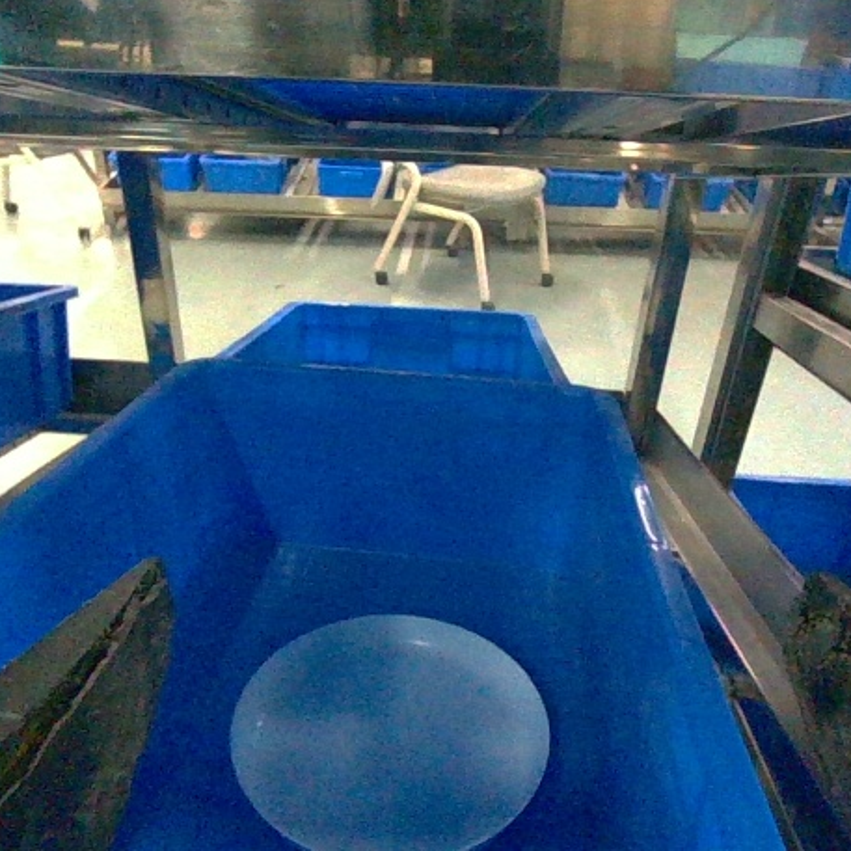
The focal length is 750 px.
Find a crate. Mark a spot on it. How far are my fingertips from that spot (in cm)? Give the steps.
Where the fingertips would meet: at (477, 589), depth ~ 10.1 cm
Crate: at (377, 337), depth ~ 103.9 cm
Forward = object depth - fingertip depth = 103.9 - 10.1 = 93.8 cm
Right of the fingertips ~ -5.6 cm
Down from the fingertips ~ -13.7 cm
Total distance = sqrt(forward**2 + right**2 + down**2) = sqrt(93.8**2 + (-5.6)**2 + (-13.7)**2) = 95.0 cm
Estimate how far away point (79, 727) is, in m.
0.08
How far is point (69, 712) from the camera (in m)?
0.07
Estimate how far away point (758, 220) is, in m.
0.81
